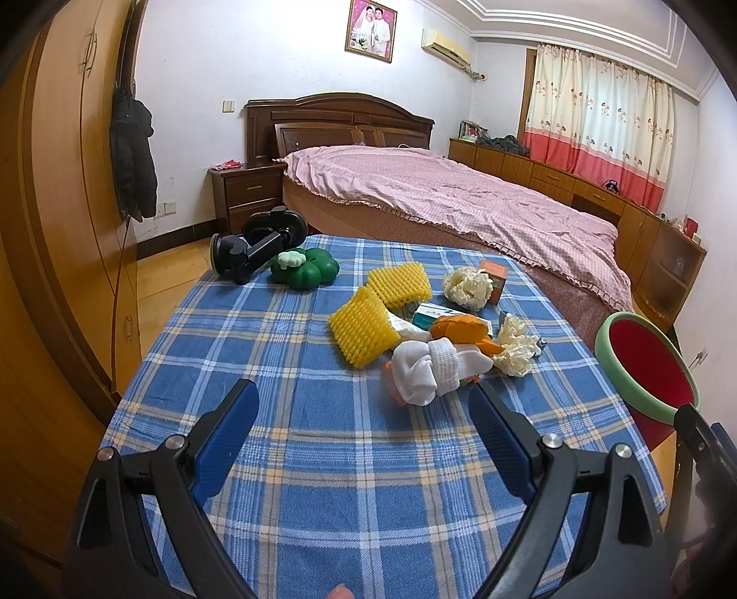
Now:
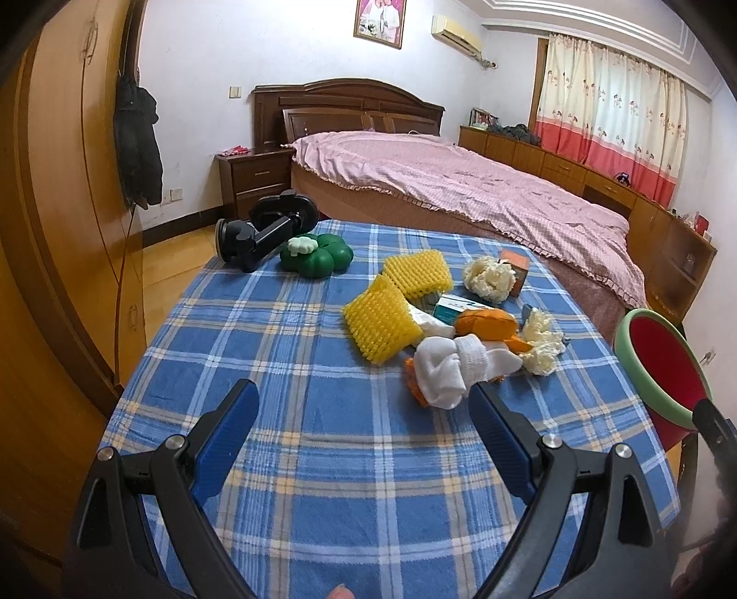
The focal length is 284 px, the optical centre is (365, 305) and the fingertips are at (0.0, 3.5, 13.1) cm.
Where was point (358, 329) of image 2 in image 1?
[341, 336]
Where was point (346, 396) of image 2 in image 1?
[330, 397]
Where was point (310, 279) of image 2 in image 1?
[299, 291]
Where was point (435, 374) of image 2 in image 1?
[409, 374]
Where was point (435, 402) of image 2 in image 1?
[409, 399]
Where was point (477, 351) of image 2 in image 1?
[448, 353]
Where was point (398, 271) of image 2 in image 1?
[381, 282]
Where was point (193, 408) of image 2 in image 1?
[190, 408]
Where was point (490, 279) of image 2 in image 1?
[468, 288]
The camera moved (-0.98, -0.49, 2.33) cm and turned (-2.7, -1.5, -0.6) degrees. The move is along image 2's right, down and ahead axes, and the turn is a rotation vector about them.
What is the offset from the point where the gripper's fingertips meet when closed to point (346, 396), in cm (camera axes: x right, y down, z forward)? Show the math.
In image 1: (330, 397)
Lens distortion: small
With the camera's turn undone = (330, 397) rotated by (2.7, 1.5, 0.6) degrees = (337, 382)
Disparity in y = 382 - 396 = -14 px
Pixels from centre = 382 - 305 = 77 px
Depth = (focal length * move down - pixels from centre * move ahead) / disparity = (284 * (-0.49) - 77 * 2.33) / (-14) = (-139.16 - 179.41) / (-14) = -318.57 / (-14) = 22.8 cm
Right of the camera: about -1.6 cm
Down from the camera: about 7.6 cm
From the fingertips = (right, down, depth) - fingertips = (-1.6, 7.6, 22.8) - (0.0, 3.5, 13.1) = (-1.6, 4.1, 9.7) cm
Between the fingers? no
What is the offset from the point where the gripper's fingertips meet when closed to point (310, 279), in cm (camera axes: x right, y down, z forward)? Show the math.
In image 1: (299, 291)
Lens distortion: small
With the camera's turn undone = (299, 291) rotated by (2.7, 1.5, 0.6) degrees = (307, 277)
Disparity in x = 307 - 310 = -3 px, too small to triangulate
Depth: about 34.7 cm
Right of the camera = (x - centre x) * depth / focal length = (310 - 365) * 34.7 / 284 = -6.7 cm
Down from the camera = (y - centre y) * depth / focal length = (279 - 305) * 34.7 / 284 = -3.2 cm
From the fingertips = (right, down, depth) - fingertips = (-6.7, -3.2, 34.7) - (0.0, 3.5, 13.1) = (-6.7, -6.7, 21.6) cm
Between the fingers? no
